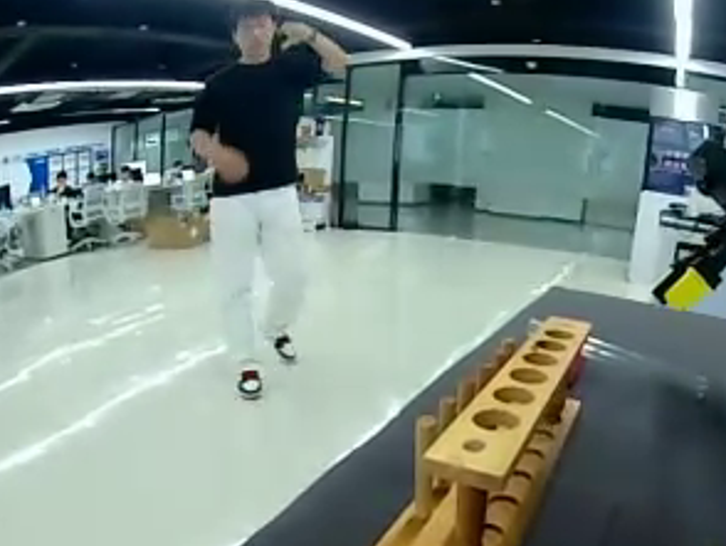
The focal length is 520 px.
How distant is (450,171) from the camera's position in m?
5.948

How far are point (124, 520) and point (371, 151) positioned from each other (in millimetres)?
5367

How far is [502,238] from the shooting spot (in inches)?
211.16

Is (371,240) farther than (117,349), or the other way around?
(371,240)

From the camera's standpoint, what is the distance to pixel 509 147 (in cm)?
561.3

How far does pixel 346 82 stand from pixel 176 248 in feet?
9.331

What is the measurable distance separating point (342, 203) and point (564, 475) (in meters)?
6.290

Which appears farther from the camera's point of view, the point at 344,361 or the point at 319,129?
the point at 319,129

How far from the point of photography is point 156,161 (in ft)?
23.404

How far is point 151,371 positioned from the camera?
2.800 m

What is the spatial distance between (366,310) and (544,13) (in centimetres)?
319.4

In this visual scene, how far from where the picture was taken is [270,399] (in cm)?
238.2

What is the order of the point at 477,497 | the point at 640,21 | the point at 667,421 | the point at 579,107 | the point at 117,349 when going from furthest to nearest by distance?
1. the point at 579,107
2. the point at 640,21
3. the point at 117,349
4. the point at 667,421
5. the point at 477,497

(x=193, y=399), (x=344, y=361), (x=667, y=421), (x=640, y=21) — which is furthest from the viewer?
(x=640, y=21)

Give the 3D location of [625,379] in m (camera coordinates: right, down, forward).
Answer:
(0.278, 0.110, 0.494)

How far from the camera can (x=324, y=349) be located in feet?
9.686

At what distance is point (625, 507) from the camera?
0.280 m

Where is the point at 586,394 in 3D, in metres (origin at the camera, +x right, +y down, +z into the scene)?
(0.215, 0.116, 0.460)

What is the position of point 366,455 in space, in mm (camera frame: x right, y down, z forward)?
(-1, 135, 375)

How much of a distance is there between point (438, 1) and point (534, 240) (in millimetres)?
2667

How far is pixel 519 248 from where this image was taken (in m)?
5.053

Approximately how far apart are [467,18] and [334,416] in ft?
14.074
